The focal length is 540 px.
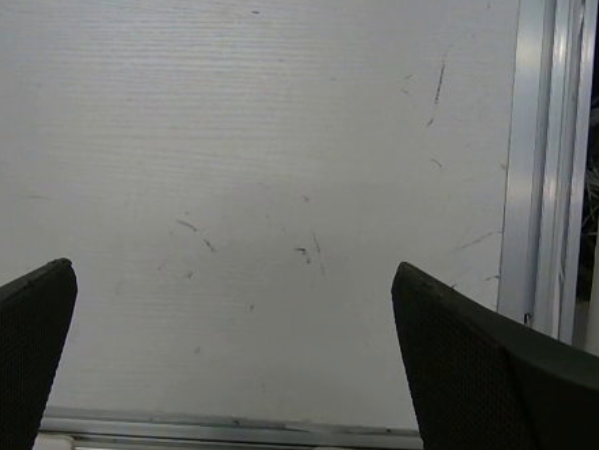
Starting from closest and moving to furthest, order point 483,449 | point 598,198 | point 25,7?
1. point 483,449
2. point 25,7
3. point 598,198

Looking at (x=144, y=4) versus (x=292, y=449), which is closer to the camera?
(x=144, y=4)

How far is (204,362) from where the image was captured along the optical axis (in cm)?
39.5

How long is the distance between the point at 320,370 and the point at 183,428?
112mm

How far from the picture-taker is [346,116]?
1.285 ft

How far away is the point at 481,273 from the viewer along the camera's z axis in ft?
1.340

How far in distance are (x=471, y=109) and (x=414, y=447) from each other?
25.6 centimetres

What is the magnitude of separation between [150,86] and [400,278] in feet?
0.956

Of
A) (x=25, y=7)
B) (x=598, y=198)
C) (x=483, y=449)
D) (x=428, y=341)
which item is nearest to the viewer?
(x=483, y=449)

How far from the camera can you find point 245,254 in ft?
1.287

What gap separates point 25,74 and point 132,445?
0.286 metres

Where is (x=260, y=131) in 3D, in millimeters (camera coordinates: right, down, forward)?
(-29, -68, 387)

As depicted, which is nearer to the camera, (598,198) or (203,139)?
(203,139)

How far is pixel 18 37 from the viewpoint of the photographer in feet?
1.204

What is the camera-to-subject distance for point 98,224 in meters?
0.381

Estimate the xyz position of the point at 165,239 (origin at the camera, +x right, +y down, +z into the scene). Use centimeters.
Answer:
(-9.9, 1.0, 38.6)

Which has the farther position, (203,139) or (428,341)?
(203,139)

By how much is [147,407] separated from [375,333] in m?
0.179

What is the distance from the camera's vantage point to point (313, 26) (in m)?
0.385

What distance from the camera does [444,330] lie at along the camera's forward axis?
0.112 metres

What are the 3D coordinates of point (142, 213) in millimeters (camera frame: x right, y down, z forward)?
(-116, -9, 384)

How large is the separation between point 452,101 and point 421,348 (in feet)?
1.009

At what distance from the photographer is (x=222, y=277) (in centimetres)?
39.2
